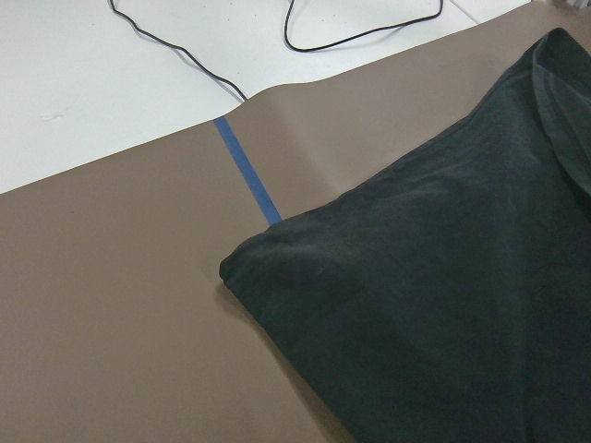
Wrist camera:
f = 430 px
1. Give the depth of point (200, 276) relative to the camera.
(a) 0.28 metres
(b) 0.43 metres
(a) 0.28 metres
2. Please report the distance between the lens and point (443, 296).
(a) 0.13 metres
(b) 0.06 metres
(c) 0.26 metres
(c) 0.26 metres
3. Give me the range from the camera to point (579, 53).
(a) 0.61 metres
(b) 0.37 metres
(b) 0.37 metres
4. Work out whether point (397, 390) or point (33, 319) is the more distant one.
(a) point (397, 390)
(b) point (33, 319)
(b) point (33, 319)
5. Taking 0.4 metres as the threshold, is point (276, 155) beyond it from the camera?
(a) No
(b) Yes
(a) No
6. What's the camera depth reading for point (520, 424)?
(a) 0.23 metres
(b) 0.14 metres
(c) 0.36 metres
(a) 0.23 metres
